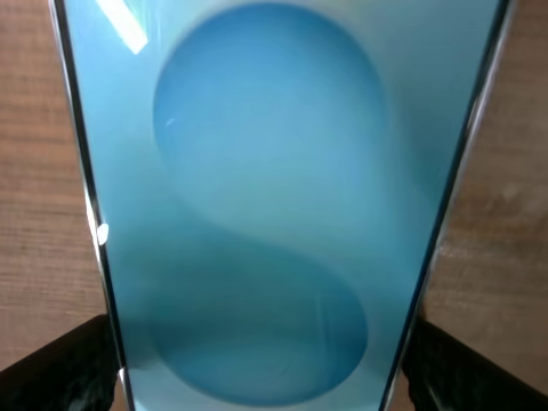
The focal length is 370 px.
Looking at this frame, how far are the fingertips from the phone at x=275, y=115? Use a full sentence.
The Euclidean distance from the gripper fingertips to the phone at x=275, y=115 is 0.058 m.
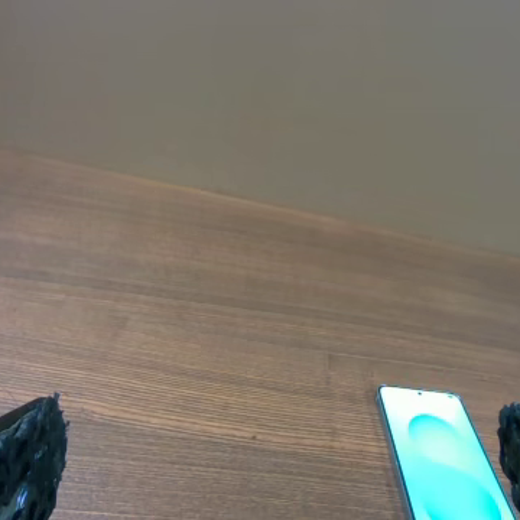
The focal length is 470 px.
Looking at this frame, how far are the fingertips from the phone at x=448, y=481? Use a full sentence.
The Euclidean distance from the gripper fingertips to the phone at x=448, y=481 is 0.250 m.
